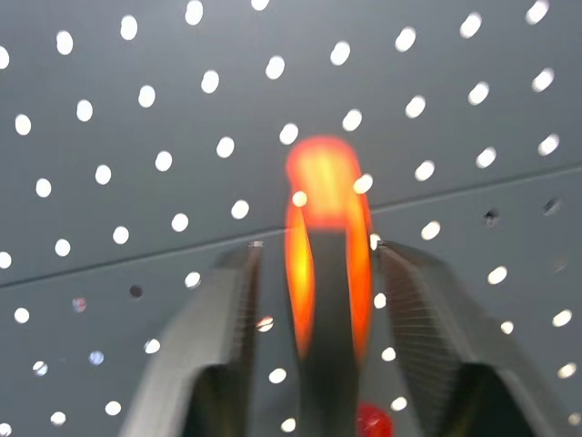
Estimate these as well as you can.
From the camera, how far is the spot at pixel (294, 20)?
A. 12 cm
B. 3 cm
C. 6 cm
A
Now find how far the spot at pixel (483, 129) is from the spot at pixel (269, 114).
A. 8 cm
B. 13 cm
A
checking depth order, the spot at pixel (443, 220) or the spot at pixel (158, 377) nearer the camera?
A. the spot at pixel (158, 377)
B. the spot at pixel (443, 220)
A
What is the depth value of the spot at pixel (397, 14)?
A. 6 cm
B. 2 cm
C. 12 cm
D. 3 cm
C
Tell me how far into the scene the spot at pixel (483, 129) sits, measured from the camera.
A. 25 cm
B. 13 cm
B
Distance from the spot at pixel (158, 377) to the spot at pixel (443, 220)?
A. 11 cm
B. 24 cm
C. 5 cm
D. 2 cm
A
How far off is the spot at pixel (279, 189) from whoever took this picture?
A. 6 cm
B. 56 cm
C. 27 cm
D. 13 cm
D
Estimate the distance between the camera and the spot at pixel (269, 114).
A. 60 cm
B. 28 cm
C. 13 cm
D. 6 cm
C
